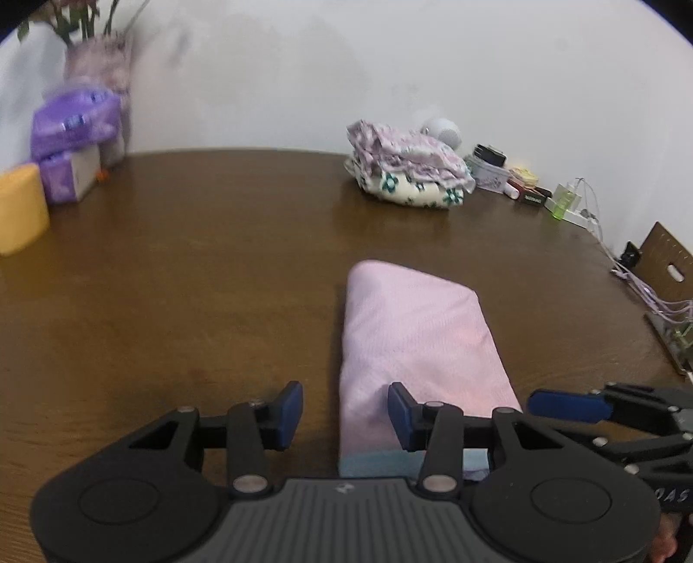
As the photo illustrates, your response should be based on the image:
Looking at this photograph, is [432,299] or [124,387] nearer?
[124,387]

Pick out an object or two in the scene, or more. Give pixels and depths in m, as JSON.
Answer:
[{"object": "table", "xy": [195, 277], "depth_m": 0.248}, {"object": "folded pink garment", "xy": [416, 342], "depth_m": 0.187}]

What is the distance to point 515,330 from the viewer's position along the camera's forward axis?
29.0 centimetres

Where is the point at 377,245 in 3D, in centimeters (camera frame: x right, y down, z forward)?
(3.3, -7.4, 34.5)

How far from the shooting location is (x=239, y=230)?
0.312 m

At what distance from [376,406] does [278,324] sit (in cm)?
10.6

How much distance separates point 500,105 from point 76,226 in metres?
0.857

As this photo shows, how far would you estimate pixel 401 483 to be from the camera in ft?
0.197

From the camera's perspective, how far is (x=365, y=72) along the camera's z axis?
496 millimetres

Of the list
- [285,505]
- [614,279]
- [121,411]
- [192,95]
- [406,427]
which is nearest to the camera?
[285,505]

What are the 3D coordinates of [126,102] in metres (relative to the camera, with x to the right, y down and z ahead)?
(-0.376, -0.360, 0.364)

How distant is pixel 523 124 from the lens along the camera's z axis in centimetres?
63.9

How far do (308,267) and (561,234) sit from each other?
0.624 meters

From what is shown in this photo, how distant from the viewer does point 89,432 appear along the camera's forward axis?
5.26 inches

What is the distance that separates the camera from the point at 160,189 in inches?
13.92

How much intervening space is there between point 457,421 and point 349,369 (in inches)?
3.80

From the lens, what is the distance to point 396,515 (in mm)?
51

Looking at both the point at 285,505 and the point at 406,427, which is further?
the point at 406,427
